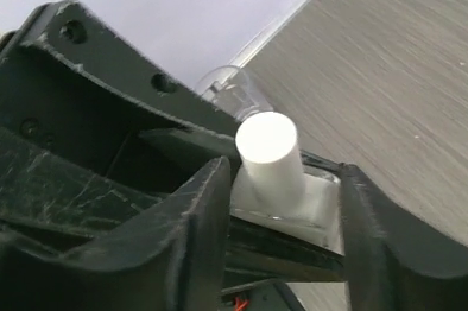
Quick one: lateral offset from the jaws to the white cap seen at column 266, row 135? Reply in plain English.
It comes to 4 mm to the left.
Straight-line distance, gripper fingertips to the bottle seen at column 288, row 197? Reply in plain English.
Approximately 16 mm.
